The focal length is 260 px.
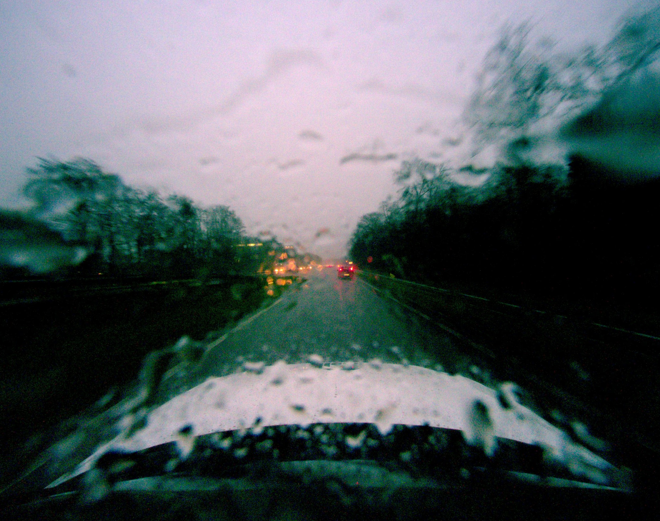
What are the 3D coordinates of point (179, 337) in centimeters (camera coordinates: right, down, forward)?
(-327, 166, 580)

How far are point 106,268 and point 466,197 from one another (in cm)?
5603

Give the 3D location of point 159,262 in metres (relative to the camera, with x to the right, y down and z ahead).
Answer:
(-7.78, 0.09, 12.23)

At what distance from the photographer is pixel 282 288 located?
17601mm

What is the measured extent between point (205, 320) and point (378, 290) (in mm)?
10092

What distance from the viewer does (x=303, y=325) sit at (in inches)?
266

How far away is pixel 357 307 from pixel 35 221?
2342 inches

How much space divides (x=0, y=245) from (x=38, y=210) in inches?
335

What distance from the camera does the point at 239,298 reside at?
1274 cm

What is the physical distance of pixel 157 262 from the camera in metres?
12.2

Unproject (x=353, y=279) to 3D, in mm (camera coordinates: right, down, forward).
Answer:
(2471, 1969, 27135)

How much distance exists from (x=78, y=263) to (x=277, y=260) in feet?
160

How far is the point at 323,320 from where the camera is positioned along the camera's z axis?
7.46 metres

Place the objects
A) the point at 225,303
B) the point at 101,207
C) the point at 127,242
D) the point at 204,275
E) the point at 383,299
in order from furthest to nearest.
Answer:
1. the point at 127,242
2. the point at 101,207
3. the point at 204,275
4. the point at 383,299
5. the point at 225,303

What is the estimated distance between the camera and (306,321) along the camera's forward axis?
7.19 metres

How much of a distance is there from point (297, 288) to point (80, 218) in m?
42.2

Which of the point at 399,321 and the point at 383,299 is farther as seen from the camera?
the point at 383,299

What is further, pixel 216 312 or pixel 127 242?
pixel 127 242

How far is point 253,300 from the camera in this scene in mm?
11641

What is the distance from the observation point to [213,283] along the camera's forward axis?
646 inches

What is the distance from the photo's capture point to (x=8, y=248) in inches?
1457

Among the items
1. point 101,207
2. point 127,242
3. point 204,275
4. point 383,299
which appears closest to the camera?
point 383,299

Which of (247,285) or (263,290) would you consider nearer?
(263,290)
